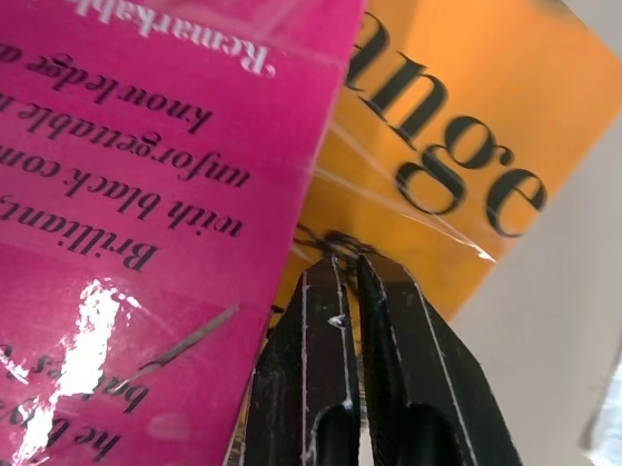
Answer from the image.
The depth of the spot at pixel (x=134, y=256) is 85 millimetres.
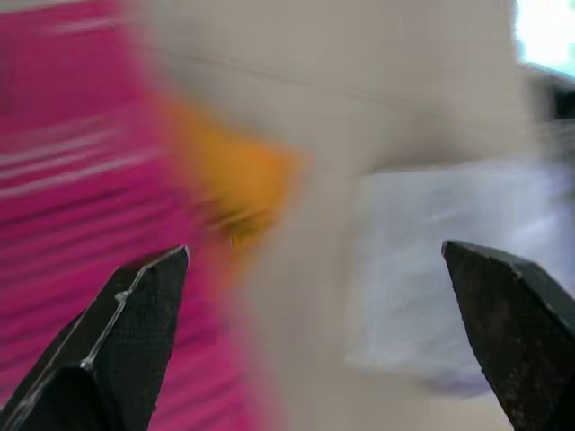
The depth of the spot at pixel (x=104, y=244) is 149 millimetres.
